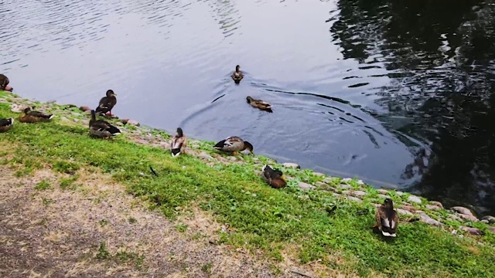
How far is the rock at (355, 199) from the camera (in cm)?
915.6
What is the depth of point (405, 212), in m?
8.62
